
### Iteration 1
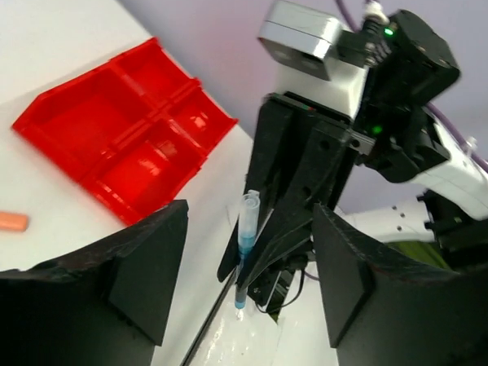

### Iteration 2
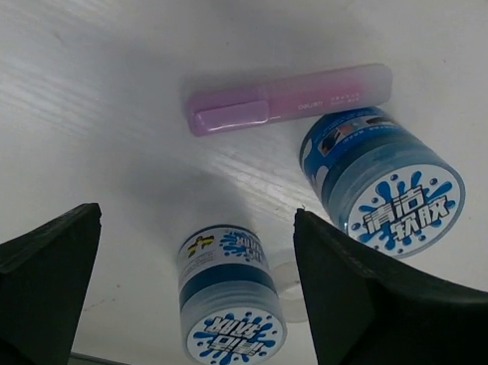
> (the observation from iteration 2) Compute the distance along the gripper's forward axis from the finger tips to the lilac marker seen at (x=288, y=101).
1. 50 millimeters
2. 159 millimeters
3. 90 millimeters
3. 90 millimeters
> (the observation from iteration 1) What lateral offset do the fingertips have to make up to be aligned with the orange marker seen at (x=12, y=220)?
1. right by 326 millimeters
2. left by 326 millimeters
2. left by 326 millimeters
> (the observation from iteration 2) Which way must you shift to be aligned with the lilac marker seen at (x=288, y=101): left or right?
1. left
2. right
2. right
